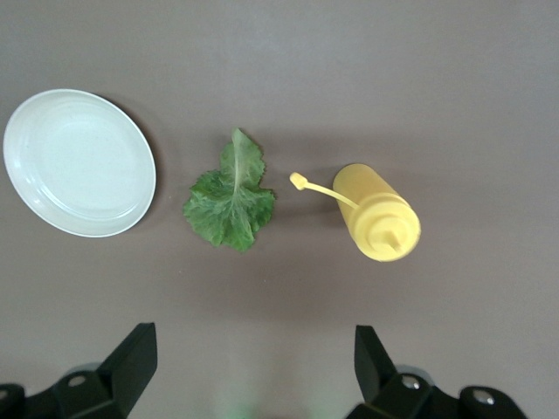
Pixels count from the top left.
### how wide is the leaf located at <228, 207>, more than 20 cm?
Nope

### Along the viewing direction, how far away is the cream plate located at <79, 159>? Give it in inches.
18.1 in

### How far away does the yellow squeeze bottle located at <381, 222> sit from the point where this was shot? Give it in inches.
12.1 in

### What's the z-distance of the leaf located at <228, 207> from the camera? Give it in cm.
46.5 cm

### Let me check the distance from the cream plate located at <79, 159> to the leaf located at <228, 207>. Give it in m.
0.214 m

